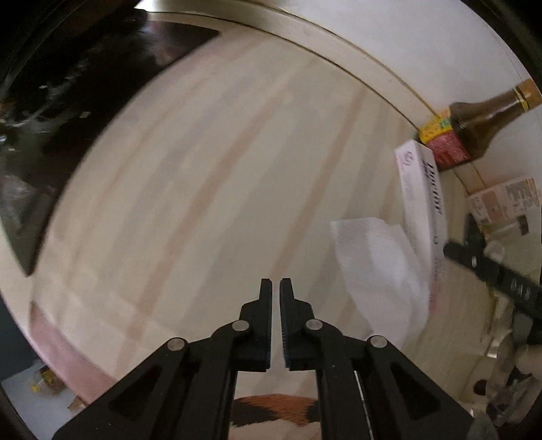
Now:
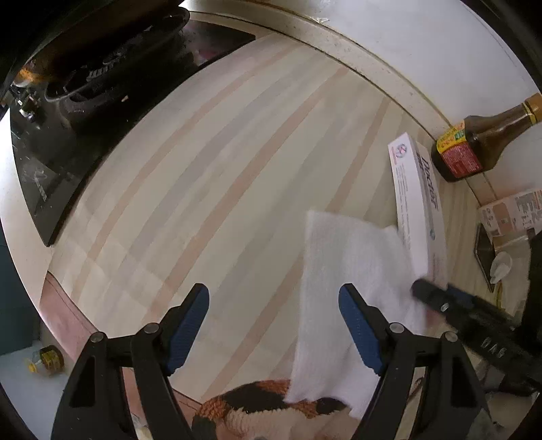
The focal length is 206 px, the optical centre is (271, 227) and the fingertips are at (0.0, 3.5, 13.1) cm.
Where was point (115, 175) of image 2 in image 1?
[79, 198]
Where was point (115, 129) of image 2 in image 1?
[76, 148]
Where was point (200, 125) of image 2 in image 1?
[159, 136]
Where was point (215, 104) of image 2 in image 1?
[175, 111]
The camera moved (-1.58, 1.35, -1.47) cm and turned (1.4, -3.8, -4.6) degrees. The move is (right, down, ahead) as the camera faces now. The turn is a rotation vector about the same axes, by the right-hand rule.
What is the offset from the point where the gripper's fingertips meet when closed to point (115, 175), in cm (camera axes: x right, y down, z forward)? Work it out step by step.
Match in image 1: (79, 198)
Lens distortion: too large to triangulate
Depth by eye ≈ 16.4 cm
Right of the camera ≈ -16.2 cm
Down from the camera ≈ -5.4 cm
Offset = (right, down, depth) - fingertips = (-16.2, -5.4, 16.4) - (0.0, 3.5, 13.1) = (-16.2, -8.9, 3.3) cm
Between the fingers? no
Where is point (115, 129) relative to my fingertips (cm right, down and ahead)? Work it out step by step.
Match in image 1: (76, 148)
Lens distortion: too large to triangulate
Depth by eye ≈ 16.9 cm
Right of the camera ≈ -18.4 cm
Down from the camera ≈ -11.6 cm
Offset = (right, down, depth) - fingertips = (-18.4, -11.6, 16.9) - (0.0, 3.5, 13.1) = (-18.4, -15.1, 3.8) cm
Between the fingers? no
